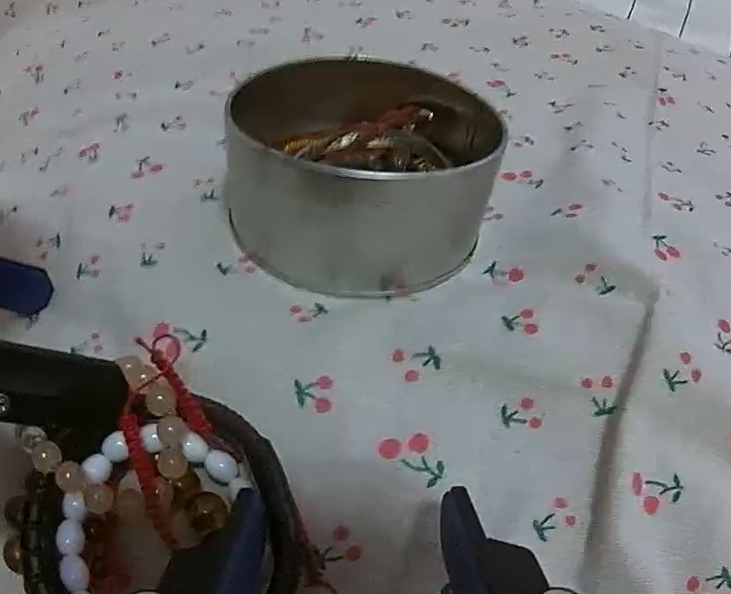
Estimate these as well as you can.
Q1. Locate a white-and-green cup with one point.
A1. no white-and-green cup in this image

Q2. Estimate depth: point <371, 562>. A rough figure will do. Spell it out.
A2. twelve centimetres

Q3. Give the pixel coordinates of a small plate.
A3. no small plate visible

Q4. Find the sheet and give the pixel.
A4. <657, 314>

Q5. Where along the depth axis is point <328, 297>, counting from the camera? A rough figure will do. Spell it out.
A5. eighteen centimetres

Q6. Can the camera see the tin right now? Answer yes or no.
A6. yes

